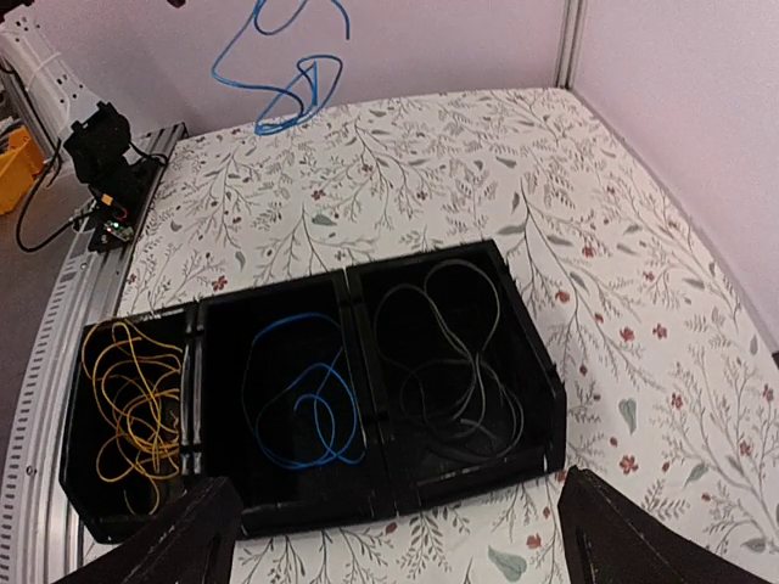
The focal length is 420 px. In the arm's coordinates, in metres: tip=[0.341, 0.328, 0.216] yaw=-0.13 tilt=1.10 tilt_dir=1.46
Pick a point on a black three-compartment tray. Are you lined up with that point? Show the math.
Black three-compartment tray: pixel (241, 410)
Going straight down, the gripper lands at: (408, 544)
Gap right in the image ≈ -0.136 m
Gap up in the image ≈ 0.105 m
Image right, in the arm's axes = (cos(yaw), sin(yaw)) = (cos(-0.13), sin(-0.13)) = (0.992, -0.130)
Image up, in the arm's axes = (-sin(yaw), cos(yaw)) = (0.130, 0.992)
Move = gap right × image right + gap up × image up = -0.136 × (0.992, -0.130) + 0.105 × (0.130, 0.992) = (-0.121, 0.122) m
Target = tip + move = (0.341, 0.328) + (-0.121, 0.122) = (0.220, 0.450) m
Distance to move = √((-0.121)² + 0.122²) = 0.172 m
Lined up (within 0.02 m)? 0.172 ≥ 0.02, so no
